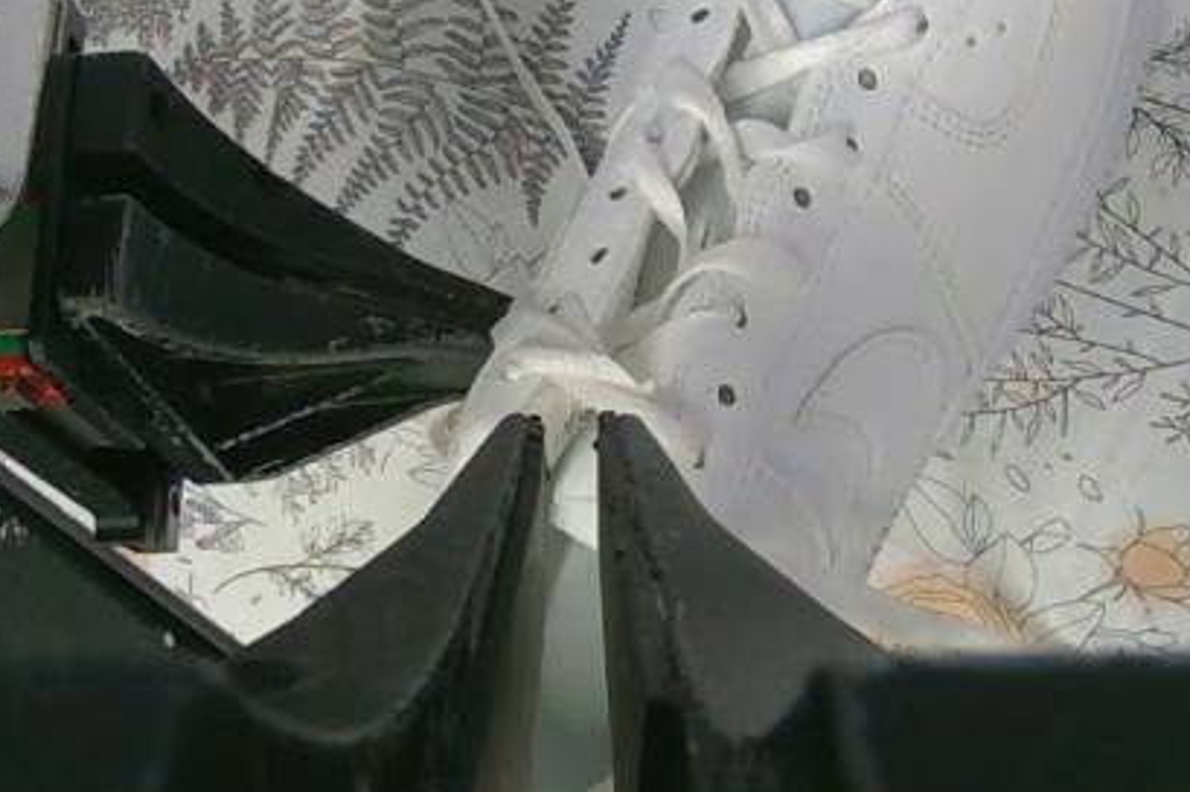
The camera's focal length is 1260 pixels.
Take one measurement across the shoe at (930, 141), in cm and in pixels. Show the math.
True size ≈ 9.5 cm
Edges: (656, 43), (1089, 199)
Size in pixels = √((1089 − 656)² + (199 − 43)²) = 460 px
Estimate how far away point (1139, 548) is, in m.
0.277
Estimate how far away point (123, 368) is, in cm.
22.8
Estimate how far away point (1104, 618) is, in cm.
28.0
